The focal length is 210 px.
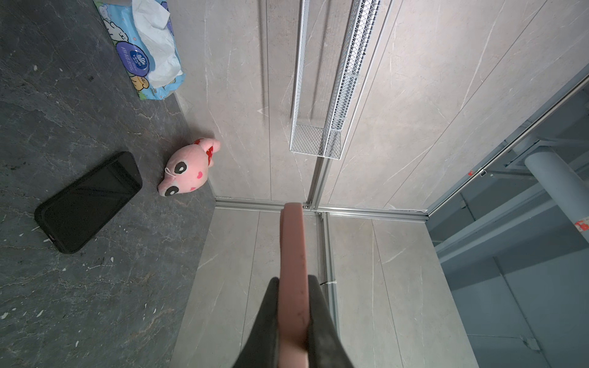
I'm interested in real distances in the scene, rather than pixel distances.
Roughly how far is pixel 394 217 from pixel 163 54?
0.969 meters

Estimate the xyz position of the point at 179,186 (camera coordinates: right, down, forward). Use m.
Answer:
(-0.259, 0.025, 0.463)

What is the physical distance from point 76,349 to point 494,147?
3.418ft

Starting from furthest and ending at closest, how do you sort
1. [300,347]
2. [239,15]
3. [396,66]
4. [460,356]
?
[460,356]
[396,66]
[239,15]
[300,347]

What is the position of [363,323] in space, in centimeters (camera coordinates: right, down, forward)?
(23.3, 47.0, 69.5)

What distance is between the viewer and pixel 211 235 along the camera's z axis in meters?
0.836

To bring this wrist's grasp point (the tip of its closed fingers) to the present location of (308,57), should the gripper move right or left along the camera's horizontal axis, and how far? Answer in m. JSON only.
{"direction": "right", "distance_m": 0.032}

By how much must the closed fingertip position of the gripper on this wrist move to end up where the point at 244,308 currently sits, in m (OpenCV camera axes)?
(-0.167, 0.375, 0.607)

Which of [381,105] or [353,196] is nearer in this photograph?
[381,105]

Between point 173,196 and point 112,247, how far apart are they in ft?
0.608

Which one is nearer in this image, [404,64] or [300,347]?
[300,347]

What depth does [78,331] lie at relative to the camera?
0.292 meters

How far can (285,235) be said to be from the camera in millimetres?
90

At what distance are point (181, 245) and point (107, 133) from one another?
1.184ft

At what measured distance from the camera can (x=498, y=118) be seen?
560 millimetres

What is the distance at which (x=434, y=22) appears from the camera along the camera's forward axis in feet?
1.316

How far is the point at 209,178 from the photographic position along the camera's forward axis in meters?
0.790

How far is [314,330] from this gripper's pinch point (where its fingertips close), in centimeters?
3.2

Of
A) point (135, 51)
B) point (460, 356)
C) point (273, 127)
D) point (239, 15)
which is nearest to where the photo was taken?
point (135, 51)

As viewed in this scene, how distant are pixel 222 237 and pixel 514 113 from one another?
1.002 m

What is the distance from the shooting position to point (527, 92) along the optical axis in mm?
501

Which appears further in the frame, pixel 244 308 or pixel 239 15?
pixel 244 308

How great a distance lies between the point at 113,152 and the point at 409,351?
0.932m

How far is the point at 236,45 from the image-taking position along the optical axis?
0.444 meters

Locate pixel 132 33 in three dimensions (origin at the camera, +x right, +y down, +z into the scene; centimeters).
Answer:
(-23.7, -19.2, 30.0)

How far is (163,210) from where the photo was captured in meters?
0.479

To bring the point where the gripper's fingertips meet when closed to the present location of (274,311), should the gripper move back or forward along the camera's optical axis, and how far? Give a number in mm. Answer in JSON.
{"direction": "back", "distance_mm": 23}
